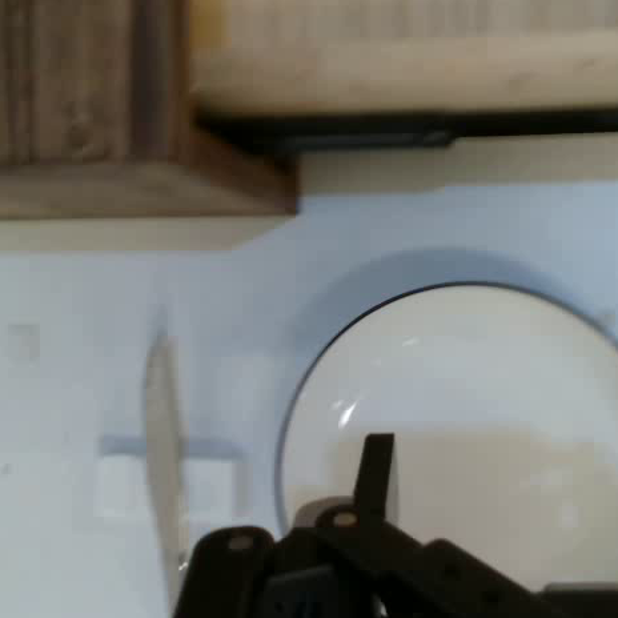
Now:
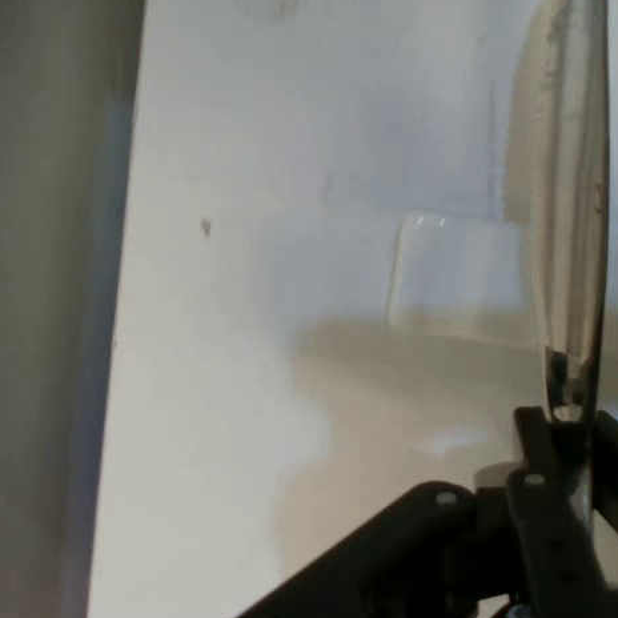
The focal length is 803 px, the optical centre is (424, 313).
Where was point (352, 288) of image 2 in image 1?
[81, 502]
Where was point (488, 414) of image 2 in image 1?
[158, 563]
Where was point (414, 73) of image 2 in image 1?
[101, 384]
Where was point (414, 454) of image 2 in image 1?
[123, 591]
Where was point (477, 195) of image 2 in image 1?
[139, 444]
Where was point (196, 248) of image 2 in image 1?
out of view
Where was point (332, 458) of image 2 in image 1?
[80, 600]
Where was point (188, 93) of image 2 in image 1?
out of view
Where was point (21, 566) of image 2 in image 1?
out of view
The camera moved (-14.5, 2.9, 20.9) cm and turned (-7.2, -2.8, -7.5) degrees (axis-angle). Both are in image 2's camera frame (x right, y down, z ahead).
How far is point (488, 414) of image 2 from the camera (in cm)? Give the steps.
In image 1: (158, 563)
Lens distortion: small
With the camera's turn undone = (158, 563) rotated by (7.2, 2.8, 7.5) degrees = (185, 421)
Disparity in x = 185 - 488 = -303 px
Pixels from centre = 185 - 424 = -239 px
Depth = (focal length * move right - pixels from centre * move ahead) / disparity = (803 * (-14.5) - (-239) * 20.9) / (-303) = (-11643.5 - (-4995.1)) / (-303) = -6648.4 / (-303) = 21.9 cm
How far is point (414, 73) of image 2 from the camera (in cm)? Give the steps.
In image 1: (101, 384)
Lens distortion: small
With the camera's turn undone = (101, 384) rotated by (7.2, 2.8, 7.5) degrees = (146, 243)
Disparity in x = 146 - 414 = -268 px
Pixels from centre = 146 - 424 = -278 px
Depth = (focal length * move right - pixels from centre * move ahead) / disparity = (803 * (-14.5) - (-278) * 20.9) / (-268) = (-11643.5 - (-5810.2)) / (-268) = -5833.3 / (-268) = 21.8 cm
